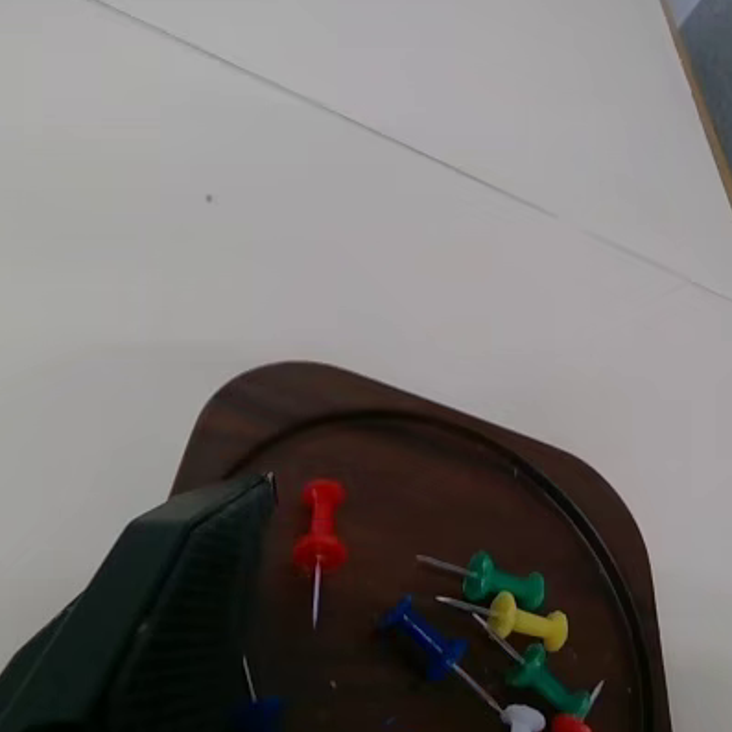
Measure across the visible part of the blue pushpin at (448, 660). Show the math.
Physical span ≈ 3.3 cm
Endpoints: (395, 608), (501, 713)
Apparent span = √((501 − 395)² + (713 − 608)²) = 149 px
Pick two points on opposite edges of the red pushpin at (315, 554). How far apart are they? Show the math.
Physical span ≈ 1.0 cm
Endpoints: (294, 554), (345, 554)
Apparent span = 345 − 294 = 51 px
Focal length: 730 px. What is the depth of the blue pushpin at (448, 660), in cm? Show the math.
Distance = focal length × physical span / apparent span = 730 × 3.3 / 149 = 16.2 cm
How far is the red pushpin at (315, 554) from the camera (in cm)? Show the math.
Distance = focal length × physical span / apparent span = 730 × 1.0 / 51 = 14.3 cm
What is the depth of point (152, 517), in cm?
7.7
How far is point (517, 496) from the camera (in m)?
0.18
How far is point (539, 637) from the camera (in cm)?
16.6
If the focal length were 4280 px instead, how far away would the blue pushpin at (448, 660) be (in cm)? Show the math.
Distance = focal length × physical span / apparent span = 4280 × 3.3 / 149 = 94.8 cm
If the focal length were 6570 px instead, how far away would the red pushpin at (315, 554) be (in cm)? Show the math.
Distance = focal length × physical span / apparent span = 6570 × 1.0 / 51 = 128.8 cm
